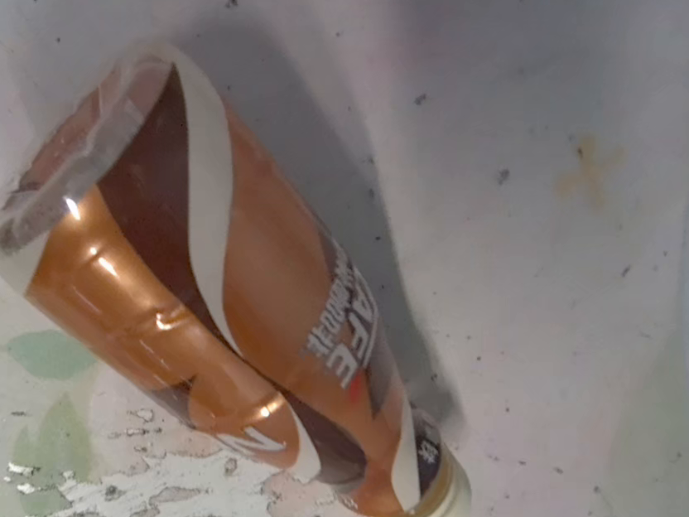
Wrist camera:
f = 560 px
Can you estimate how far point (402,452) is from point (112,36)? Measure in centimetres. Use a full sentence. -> In the real scene, point (112,36) and point (402,452) are separated by 13.0 centimetres, point to point.
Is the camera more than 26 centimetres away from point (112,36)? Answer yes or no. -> no
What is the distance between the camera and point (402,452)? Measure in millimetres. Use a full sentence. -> Point (402,452) appears at a camera distance of 163 millimetres.
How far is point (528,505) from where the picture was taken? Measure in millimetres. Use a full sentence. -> The range from the camera to point (528,505) is 245 millimetres.
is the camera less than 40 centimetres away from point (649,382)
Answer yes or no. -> yes
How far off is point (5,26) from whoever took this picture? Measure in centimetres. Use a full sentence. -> The estimated depth of point (5,26) from the camera is 12.4 centimetres.
